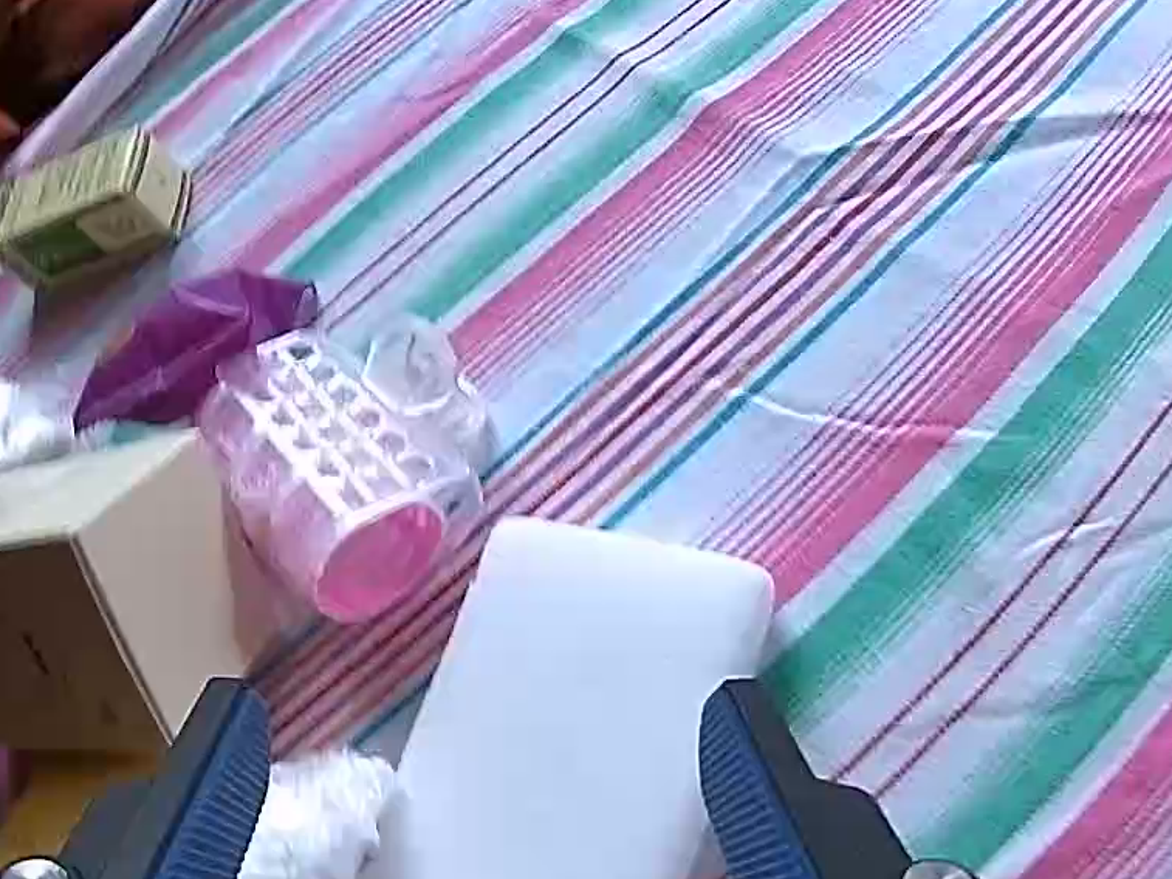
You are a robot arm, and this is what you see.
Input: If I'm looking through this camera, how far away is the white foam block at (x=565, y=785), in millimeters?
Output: 158
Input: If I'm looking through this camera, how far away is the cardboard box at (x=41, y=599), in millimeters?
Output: 170
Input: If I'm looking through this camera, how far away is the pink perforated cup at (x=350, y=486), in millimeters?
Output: 193
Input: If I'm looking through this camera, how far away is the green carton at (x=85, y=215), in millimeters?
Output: 290
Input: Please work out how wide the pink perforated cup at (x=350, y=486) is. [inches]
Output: 2.4
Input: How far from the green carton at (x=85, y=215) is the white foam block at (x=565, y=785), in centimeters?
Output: 23.8
